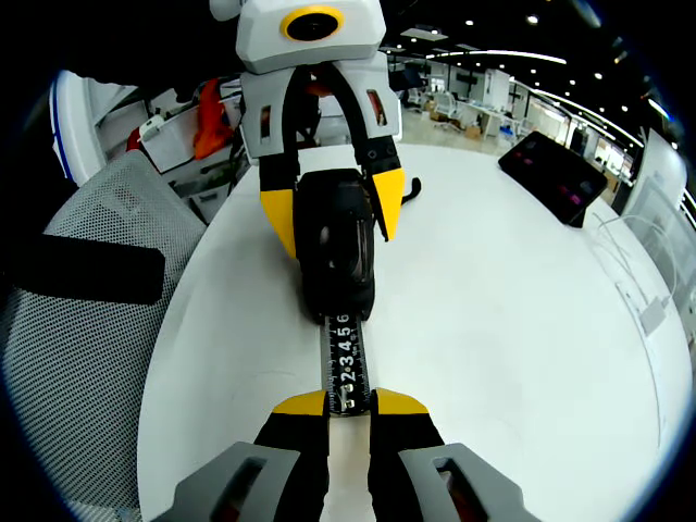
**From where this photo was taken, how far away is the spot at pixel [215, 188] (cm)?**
116.5 centimeters.

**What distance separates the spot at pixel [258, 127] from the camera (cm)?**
11.5 centimeters.

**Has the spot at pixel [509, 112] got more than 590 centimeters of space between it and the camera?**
No.

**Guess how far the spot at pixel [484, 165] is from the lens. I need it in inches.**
15.0 inches.

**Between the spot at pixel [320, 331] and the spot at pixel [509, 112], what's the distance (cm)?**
500.0 centimeters.

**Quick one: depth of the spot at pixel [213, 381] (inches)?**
5.2 inches.

